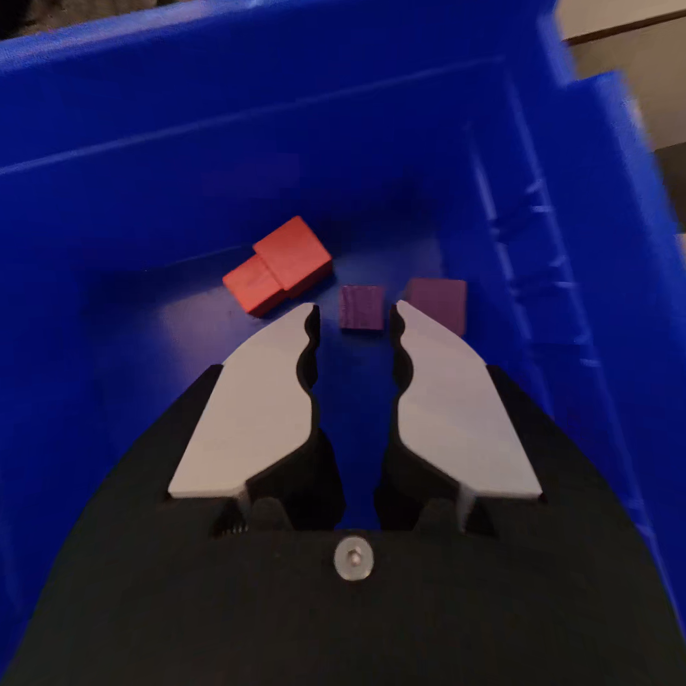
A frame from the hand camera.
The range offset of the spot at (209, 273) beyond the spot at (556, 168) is 3.4 in.
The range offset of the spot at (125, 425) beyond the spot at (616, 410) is 3.2 in.
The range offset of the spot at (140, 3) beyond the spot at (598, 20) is 29.8 in.
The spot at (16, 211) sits 4.6 in from the camera.
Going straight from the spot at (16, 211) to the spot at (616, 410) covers 7.9 in.
